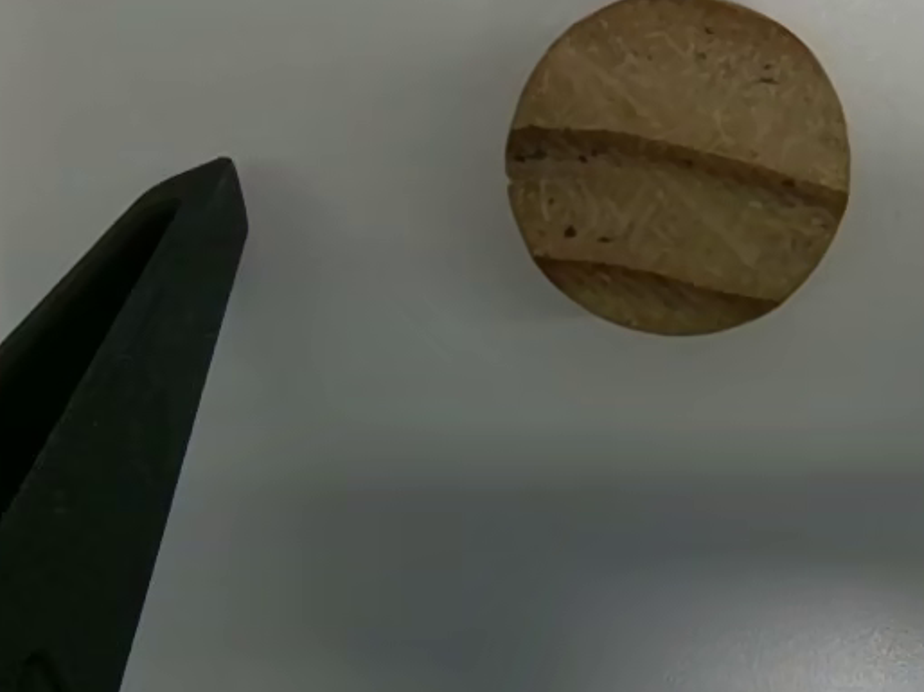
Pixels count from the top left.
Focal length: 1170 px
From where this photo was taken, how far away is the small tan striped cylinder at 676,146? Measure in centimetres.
10.8
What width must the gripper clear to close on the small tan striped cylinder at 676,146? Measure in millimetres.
32
